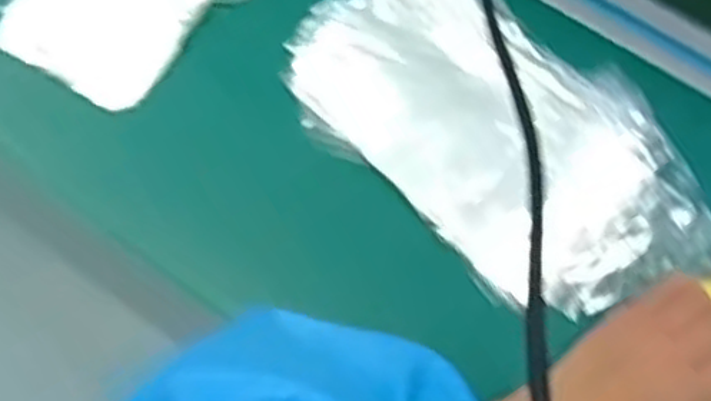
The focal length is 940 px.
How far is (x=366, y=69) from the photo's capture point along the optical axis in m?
0.644

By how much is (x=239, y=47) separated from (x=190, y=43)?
0.034m

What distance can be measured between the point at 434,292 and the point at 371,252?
0.049 meters

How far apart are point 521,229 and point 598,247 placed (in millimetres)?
49

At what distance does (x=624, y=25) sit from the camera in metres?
0.649

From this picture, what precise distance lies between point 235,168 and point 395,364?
286 millimetres

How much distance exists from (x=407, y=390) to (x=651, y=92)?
34.3cm

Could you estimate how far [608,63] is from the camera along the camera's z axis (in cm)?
62.9

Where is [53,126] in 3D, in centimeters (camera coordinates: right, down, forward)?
(-20.6, -5.2, 65.9)

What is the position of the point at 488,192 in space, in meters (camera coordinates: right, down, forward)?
(0.085, -0.005, 0.601)

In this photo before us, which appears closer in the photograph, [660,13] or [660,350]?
[660,350]

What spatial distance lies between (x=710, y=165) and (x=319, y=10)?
0.291 m

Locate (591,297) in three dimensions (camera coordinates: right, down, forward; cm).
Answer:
(14.5, 5.9, 57.9)

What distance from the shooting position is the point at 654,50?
64.2cm

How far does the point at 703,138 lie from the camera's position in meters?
0.630

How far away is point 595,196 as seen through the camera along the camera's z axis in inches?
23.24

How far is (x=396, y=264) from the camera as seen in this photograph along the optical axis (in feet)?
1.988

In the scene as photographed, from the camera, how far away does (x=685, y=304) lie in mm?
553

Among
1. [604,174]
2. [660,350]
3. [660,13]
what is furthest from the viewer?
[660,13]

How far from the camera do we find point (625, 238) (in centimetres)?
58.3

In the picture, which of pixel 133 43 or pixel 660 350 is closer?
pixel 660 350

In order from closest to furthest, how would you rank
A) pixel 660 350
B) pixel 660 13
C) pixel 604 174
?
pixel 660 350, pixel 604 174, pixel 660 13

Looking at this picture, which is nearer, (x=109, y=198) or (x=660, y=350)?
(x=660, y=350)
